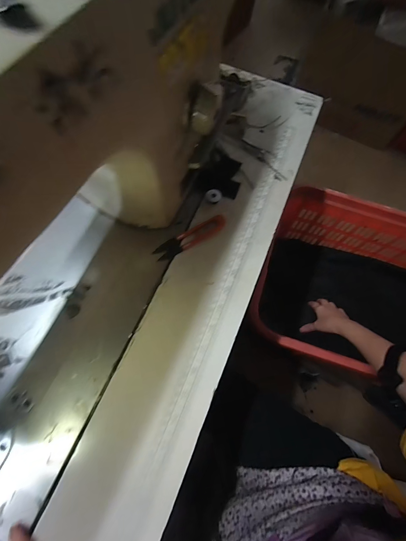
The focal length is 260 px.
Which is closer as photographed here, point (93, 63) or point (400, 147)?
point (93, 63)

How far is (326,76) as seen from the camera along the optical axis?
127.9 centimetres

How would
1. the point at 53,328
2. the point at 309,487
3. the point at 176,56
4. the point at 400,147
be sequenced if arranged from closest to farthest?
the point at 176,56 → the point at 53,328 → the point at 309,487 → the point at 400,147

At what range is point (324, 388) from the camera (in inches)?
37.21

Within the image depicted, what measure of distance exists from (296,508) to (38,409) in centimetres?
35.6

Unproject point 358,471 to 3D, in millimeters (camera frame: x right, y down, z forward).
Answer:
(231, 299, 380)

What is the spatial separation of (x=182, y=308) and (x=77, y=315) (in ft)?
0.394

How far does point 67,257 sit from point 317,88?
5.224 ft

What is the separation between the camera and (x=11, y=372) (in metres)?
0.269

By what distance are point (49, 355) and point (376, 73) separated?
1593 millimetres

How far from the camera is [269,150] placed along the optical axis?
0.398 meters

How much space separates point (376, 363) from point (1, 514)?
51.1cm

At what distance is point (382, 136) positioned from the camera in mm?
1260

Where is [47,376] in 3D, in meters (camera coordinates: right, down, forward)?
(-0.165, 0.112, 0.270)

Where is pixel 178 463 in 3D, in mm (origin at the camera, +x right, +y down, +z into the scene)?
(-24, 192, 253)

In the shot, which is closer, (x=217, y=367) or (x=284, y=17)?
(x=217, y=367)

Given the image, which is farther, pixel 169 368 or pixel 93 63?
pixel 169 368

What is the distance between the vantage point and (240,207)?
14.06 inches

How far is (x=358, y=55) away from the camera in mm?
1142

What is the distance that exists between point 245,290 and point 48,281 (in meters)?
0.237

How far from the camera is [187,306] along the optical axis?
304 mm

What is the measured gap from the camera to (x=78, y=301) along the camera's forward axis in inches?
11.76

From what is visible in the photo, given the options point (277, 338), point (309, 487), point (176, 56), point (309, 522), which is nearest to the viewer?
point (176, 56)
